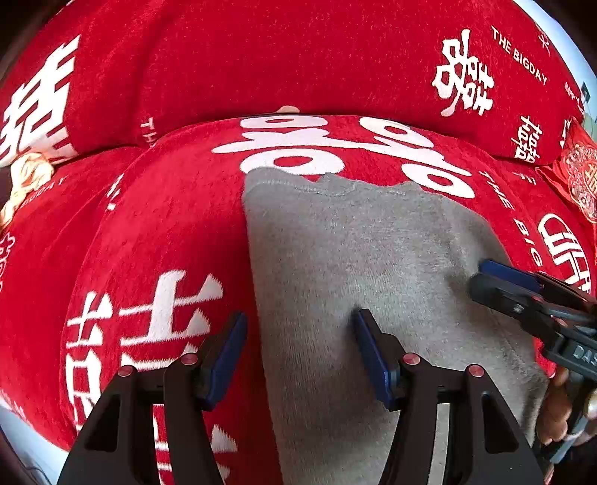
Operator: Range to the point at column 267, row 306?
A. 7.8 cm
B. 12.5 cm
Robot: B.
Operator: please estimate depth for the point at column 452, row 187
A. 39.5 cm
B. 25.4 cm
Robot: B.
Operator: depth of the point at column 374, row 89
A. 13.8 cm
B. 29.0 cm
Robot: B.
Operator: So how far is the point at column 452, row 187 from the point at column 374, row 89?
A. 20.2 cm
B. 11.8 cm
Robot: A.
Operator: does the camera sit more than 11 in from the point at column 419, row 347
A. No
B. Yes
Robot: A.
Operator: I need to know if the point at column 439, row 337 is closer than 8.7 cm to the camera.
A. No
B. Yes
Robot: A.
